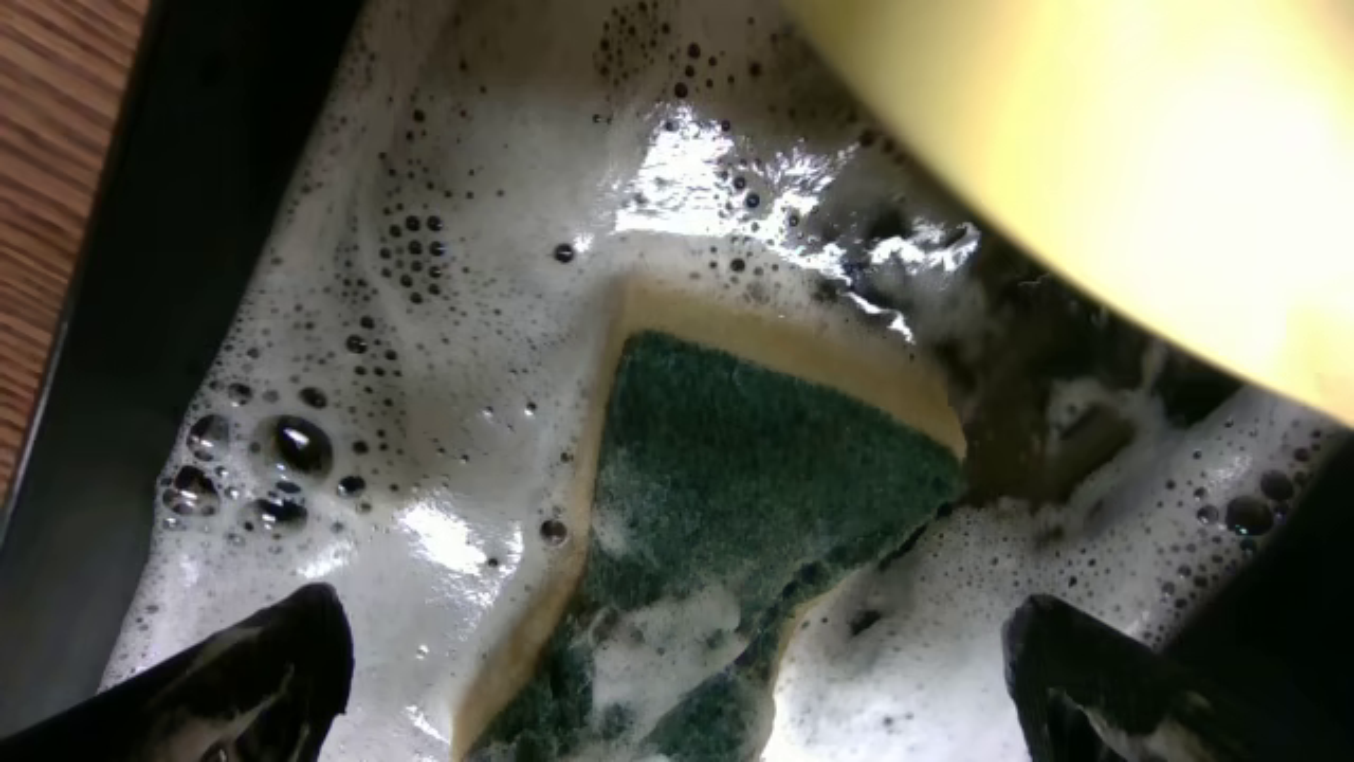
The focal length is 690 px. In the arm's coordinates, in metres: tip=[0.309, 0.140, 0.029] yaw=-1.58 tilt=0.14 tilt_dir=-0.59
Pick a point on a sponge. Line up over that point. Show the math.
Sponge: pixel (758, 483)
Where the gripper would land: (669, 595)
Offset right in the image: about 0.013 m
Offset up in the image: about 0.019 m
Image right, in the arm's axes = (cos(yaw), sin(yaw)) = (cos(-1.58), sin(-1.58)) = (-0.009, -1.000)
Image up, in the arm's axes = (-sin(yaw), cos(yaw)) = (1.000, -0.009)
Move = offset right * image right + offset up * image up = 0.013 * (-0.009, -1.000) + 0.019 * (1.000, -0.009) = (0.019, -0.013) m
Goal = tip + move = (0.309, 0.140) + (0.019, -0.013) = (0.328, 0.127) m
Distance to move = sqrt(0.019^2 + (-0.013)^2) = 0.023 m
Lined up before moving (within 0.02 m)? 0.023 >= 0.02, so no
